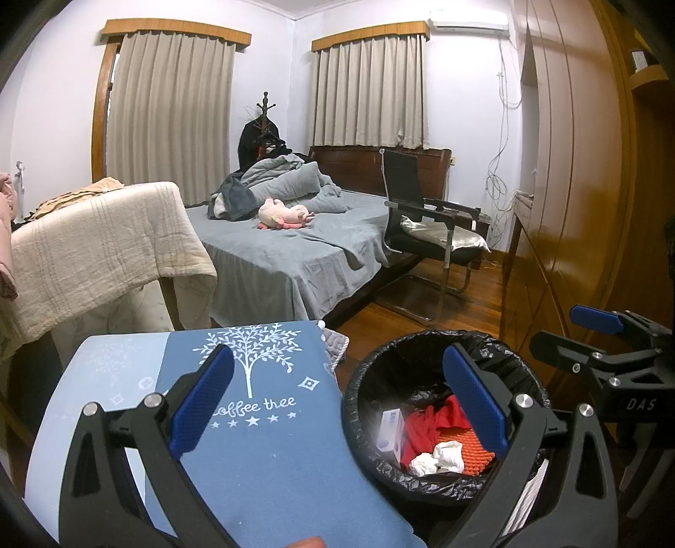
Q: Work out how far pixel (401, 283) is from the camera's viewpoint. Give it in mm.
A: Approximately 1845 mm
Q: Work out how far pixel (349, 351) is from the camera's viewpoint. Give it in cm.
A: Approximately 120.1 cm
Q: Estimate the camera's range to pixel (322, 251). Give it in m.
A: Approximately 1.111 m
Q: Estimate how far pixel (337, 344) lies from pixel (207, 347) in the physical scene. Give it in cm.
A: Approximately 29.0 cm
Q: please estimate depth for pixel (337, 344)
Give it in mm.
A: Approximately 589 mm
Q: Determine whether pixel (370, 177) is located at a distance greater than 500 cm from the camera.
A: No
